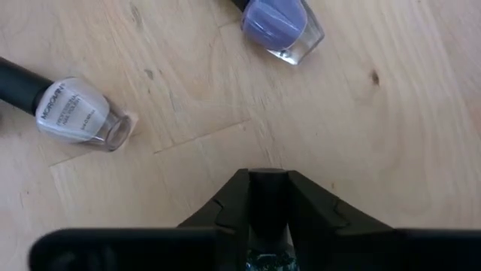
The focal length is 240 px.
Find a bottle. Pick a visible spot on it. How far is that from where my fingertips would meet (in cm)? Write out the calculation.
Where the fingertips would meet: at (263, 179), depth ≈ 10.9 cm
Bottle: at (79, 117), depth ≈ 9.2 cm
Forward = object depth − fingertip depth = 9.2 − 10.9 = -1.7 cm
Right of the fingertips ≈ -7.2 cm
Down from the fingertips ≈ -2.6 cm
Total distance = √(forward² + right² + down²) = √((-1.7)² + (-7.2)² + (-2.6)²) = 7.8 cm
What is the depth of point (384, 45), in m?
0.11
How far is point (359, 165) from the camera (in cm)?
10.8
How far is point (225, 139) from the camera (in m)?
0.10
